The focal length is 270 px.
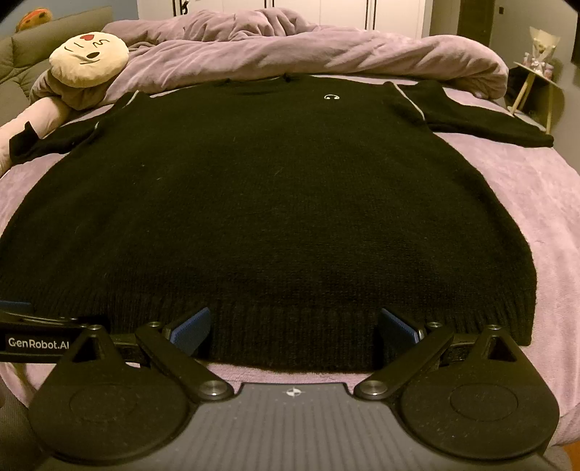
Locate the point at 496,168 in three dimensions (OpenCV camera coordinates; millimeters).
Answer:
(313, -119, 320)

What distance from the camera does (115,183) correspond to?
273 mm

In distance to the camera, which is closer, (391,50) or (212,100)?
(212,100)

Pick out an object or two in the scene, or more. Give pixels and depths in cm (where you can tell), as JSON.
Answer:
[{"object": "small white logo", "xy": [332, 96], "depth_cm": 45.4}, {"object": "mauve fleece bed cover", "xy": [526, 188]}, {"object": "rumpled mauve duvet", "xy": [307, 54], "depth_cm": 59.0}]

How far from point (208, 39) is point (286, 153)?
2.961 ft

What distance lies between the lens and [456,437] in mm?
36

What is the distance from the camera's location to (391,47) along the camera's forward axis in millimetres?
589

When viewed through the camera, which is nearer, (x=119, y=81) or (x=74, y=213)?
(x=74, y=213)

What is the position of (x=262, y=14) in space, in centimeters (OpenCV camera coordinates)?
(-12.4, -92.0, 77.7)

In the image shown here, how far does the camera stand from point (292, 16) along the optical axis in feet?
2.66

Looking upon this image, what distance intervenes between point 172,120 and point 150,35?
0.95m

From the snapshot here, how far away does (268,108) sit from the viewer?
0.42m

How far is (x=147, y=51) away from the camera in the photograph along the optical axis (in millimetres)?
627

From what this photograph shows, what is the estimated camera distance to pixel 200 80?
614 mm

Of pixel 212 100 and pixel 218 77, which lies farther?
pixel 218 77

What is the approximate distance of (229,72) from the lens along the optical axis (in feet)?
1.98

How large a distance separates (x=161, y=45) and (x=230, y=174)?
0.79 m

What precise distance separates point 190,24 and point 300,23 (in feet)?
1.56
